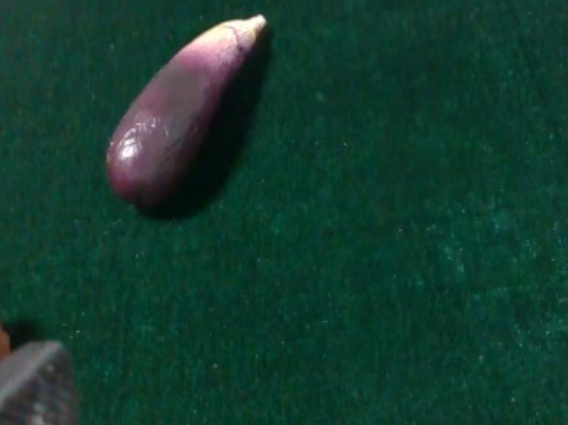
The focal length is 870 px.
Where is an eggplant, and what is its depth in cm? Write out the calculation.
Pixel: (159, 136)
Edge pixels: (151, 81), (211, 119)
Apparent size = sqrt((211 - 151)^2 + (119 - 81)^2) = 71 px
True size ≈ 4.0 cm
Distance from the camera = focal length * true size / apparent size = 870 * 4.0 / 71 = 49.0 cm
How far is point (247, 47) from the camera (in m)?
0.559
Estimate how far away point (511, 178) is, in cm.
49.8
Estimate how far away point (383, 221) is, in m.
0.481
